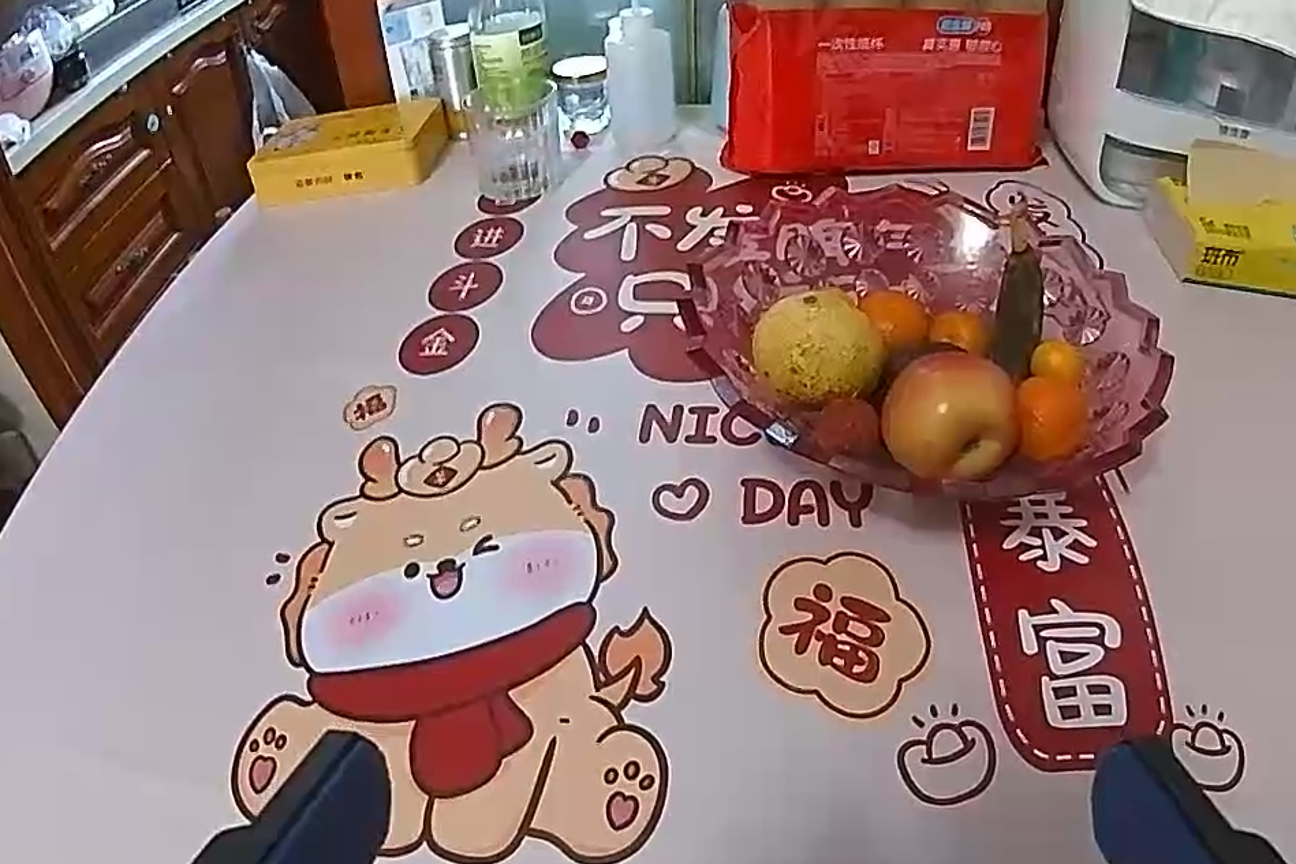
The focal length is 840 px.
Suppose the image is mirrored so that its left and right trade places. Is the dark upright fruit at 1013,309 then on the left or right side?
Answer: Left
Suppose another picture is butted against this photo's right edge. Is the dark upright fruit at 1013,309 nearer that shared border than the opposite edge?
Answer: Yes
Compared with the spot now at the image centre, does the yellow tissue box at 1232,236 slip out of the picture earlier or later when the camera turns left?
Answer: Earlier
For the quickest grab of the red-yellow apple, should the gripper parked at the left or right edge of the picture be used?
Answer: Right
